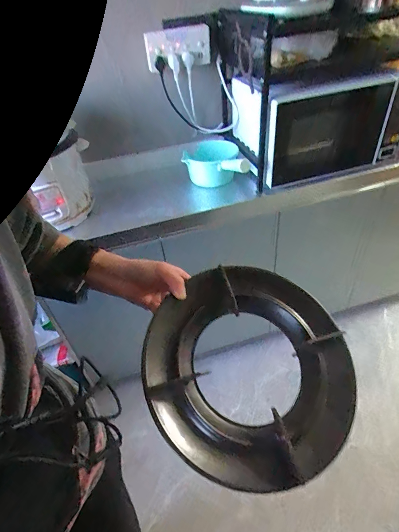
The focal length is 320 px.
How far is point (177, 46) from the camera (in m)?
0.909
